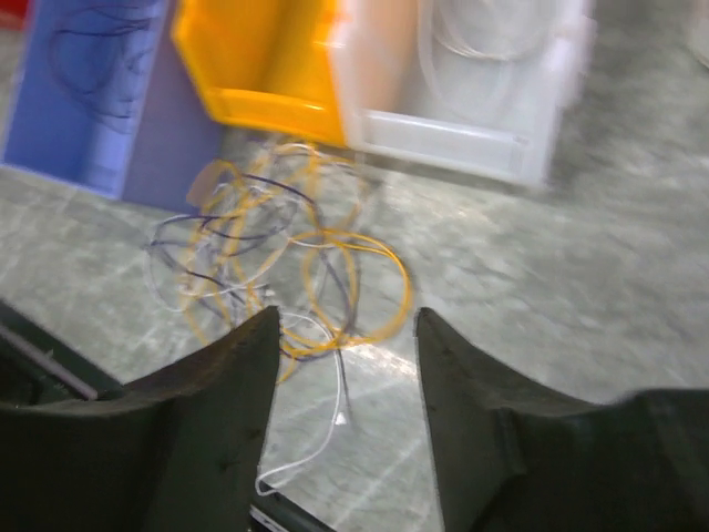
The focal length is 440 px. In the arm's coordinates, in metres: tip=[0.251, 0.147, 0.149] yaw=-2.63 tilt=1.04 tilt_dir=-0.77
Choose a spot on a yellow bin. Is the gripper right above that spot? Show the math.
Yellow bin: at (255, 54)
Where the gripper would land: (453, 313)
Gap right in the picture: about -0.142 m
Gap up in the picture: about 0.196 m
Picture right, in the arm's axes = (cos(yaw), sin(yaw)) = (cos(-2.63), sin(-2.63)) = (-0.872, -0.490)
Picture up, in the arm's axes = (-sin(yaw), cos(yaw)) = (0.490, -0.872)
Move = gap right * picture right + gap up * picture up = -0.142 * (-0.872, -0.490) + 0.196 * (0.490, -0.872) = (0.220, -0.101) m
New position = tip + move = (0.251, 0.147) + (0.220, -0.101) = (0.471, 0.046) m
Distance to move = sqrt(0.220^2 + (-0.101)^2) = 0.242 m
Lined up (within 0.02 m)? 0.242 >= 0.02, so no
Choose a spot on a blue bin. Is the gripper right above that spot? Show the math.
Blue bin: at (109, 119)
Where the gripper would land: (453, 313)
Gap right in the picture: about -0.330 m
Gap up in the picture: about 0.185 m
Picture right, in the arm's axes = (cos(yaw), sin(yaw)) = (cos(-2.63), sin(-2.63)) = (-0.872, -0.490)
Picture up, in the arm's axes = (-sin(yaw), cos(yaw)) = (0.490, -0.872)
Move = gap right * picture right + gap up * picture up = -0.330 * (-0.872, -0.490) + 0.185 * (0.490, -0.872) = (0.378, 0.000) m
New position = tip + move = (0.251, 0.147) + (0.378, 0.000) = (0.629, 0.147) m
Distance to move = sqrt(0.378^2 + 0.000^2) = 0.378 m
Lined up (within 0.02 m)? 0.378 >= 0.02, so no
